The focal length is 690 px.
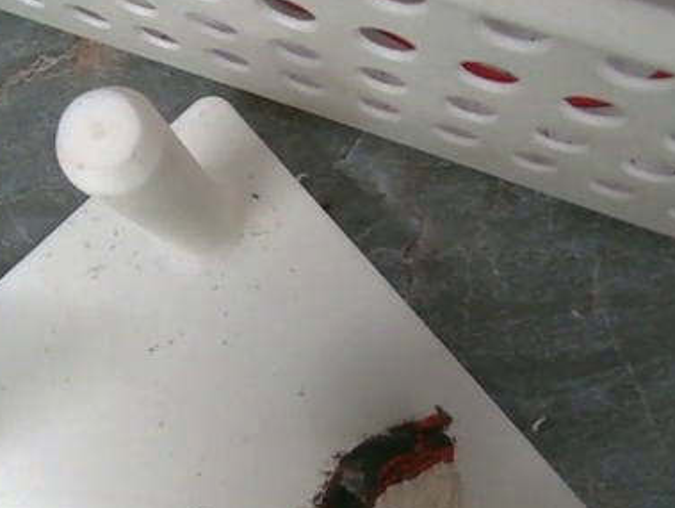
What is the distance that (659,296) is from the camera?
0.15 meters

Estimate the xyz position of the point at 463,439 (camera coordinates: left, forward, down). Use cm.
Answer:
(-2.4, 13.3, 3.5)

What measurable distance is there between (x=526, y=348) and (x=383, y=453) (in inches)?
1.58

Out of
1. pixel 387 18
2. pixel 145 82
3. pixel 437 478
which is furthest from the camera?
pixel 145 82

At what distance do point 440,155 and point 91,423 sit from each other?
0.294 ft

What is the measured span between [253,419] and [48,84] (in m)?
0.09

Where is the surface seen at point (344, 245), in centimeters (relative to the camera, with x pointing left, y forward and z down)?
(-0.1, 13.6, -0.2)

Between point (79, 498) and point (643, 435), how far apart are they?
116 mm

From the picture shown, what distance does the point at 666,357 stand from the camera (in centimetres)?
14.9

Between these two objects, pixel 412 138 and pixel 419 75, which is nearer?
pixel 419 75

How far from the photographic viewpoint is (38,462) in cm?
13.1

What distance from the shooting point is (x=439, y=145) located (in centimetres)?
14.0

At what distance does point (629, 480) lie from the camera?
0.479ft

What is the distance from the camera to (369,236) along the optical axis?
0.497 feet

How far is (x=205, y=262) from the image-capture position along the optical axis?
0.446 ft

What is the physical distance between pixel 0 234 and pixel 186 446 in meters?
0.07

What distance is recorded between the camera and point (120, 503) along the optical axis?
130 millimetres

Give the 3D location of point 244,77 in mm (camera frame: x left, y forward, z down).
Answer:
(19, 140, -35)

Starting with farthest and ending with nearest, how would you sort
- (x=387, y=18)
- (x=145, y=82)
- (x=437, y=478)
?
(x=145, y=82) > (x=437, y=478) > (x=387, y=18)

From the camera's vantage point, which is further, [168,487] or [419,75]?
[168,487]

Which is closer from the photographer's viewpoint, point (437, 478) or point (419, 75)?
point (419, 75)

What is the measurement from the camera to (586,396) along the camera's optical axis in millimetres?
148
